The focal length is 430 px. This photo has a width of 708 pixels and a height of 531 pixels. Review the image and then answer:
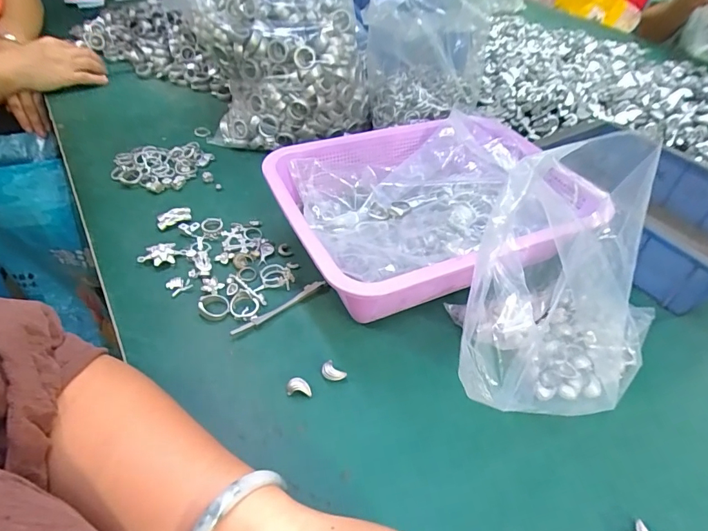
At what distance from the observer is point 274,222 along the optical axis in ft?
1.608

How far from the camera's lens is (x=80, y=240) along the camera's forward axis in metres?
0.717

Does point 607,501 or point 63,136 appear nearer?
point 607,501

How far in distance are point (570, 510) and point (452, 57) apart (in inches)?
20.76

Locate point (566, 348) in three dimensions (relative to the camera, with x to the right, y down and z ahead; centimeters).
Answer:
(18.2, 7.2, 37.3)

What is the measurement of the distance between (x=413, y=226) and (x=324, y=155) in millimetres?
128

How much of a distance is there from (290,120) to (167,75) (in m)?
0.291

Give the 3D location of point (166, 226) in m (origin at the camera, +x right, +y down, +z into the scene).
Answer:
(-0.202, -0.042, 0.467)

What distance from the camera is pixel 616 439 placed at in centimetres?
32.8

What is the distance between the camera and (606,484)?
0.308 meters

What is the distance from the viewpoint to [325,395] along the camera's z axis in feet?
1.140

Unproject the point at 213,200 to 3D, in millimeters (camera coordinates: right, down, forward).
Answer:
(-166, -77, 516)

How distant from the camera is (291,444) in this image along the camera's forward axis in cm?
31.7

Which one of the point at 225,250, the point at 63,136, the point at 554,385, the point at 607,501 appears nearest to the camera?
the point at 607,501

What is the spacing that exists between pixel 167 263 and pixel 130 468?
8.87 inches

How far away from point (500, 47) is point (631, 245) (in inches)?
30.73

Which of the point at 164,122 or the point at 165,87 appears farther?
the point at 165,87

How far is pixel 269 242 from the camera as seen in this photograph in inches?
18.15

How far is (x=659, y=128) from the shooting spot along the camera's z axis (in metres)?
0.598

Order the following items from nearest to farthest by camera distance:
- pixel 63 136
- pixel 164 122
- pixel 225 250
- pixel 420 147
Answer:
pixel 225 250 < pixel 420 147 < pixel 63 136 < pixel 164 122

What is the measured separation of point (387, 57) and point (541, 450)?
51.6 cm

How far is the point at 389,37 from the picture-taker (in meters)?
0.575

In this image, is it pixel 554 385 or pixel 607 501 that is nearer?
pixel 607 501
